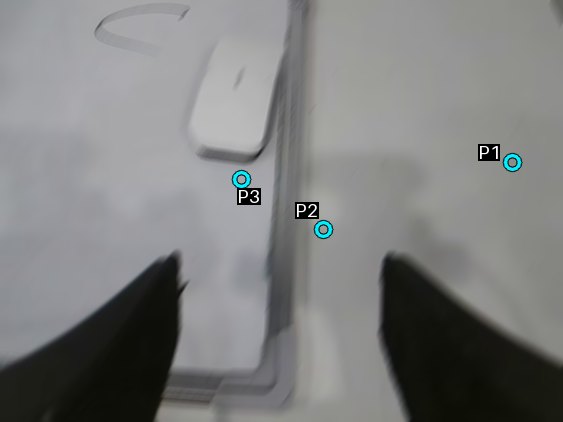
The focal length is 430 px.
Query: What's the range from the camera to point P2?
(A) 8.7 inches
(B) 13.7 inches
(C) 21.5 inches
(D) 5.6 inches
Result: (B)
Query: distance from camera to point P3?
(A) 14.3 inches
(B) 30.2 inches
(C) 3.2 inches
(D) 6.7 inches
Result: (A)
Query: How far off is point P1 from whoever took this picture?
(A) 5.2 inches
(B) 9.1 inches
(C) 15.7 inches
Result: (C)
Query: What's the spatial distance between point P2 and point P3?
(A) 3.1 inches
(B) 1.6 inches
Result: (A)
